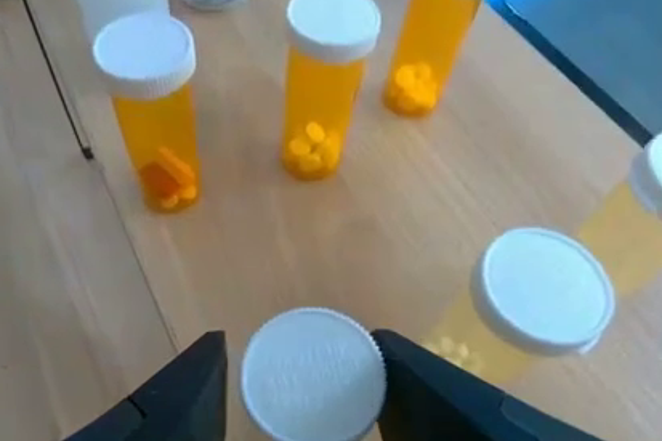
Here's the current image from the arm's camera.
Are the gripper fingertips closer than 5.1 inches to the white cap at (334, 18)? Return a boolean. True
